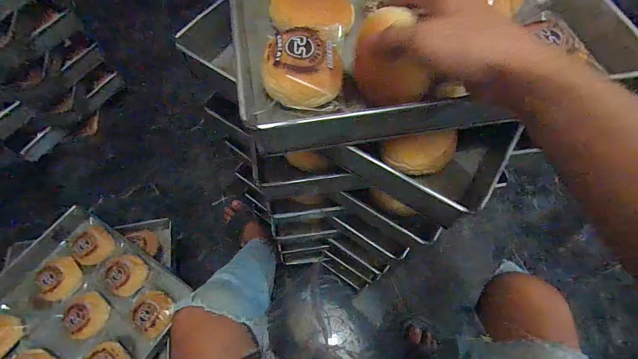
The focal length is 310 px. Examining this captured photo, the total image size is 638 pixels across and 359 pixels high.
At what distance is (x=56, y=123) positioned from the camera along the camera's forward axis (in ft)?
3.303

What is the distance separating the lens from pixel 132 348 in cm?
72.0

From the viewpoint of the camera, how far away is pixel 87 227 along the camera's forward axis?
32.78 inches

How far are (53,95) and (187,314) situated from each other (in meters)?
0.959

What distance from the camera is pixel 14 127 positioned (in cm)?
89.8

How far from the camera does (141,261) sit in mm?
791

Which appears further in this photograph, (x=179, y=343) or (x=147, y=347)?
(x=147, y=347)

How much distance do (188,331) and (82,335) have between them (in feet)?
1.634

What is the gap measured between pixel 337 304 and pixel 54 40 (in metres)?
1.140

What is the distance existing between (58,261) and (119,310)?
0.208 m

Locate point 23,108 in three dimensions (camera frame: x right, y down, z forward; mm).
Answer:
(-873, -209, 915)

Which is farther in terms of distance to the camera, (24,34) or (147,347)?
(24,34)

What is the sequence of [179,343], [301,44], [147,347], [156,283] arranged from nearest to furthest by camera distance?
[301,44]
[179,343]
[147,347]
[156,283]

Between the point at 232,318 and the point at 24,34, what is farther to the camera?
the point at 24,34

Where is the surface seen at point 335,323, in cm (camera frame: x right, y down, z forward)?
(4.5, 40.3, 86.8)

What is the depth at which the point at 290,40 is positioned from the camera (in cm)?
32.1

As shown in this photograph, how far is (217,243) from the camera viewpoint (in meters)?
0.950

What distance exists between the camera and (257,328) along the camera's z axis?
44.1 centimetres

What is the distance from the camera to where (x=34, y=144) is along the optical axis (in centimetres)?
96.0

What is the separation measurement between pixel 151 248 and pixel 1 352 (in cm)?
36.7

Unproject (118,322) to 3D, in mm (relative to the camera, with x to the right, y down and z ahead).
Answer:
(-481, 343, 743)

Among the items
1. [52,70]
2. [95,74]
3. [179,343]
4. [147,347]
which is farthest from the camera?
[95,74]

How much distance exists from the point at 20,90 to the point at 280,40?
1017mm
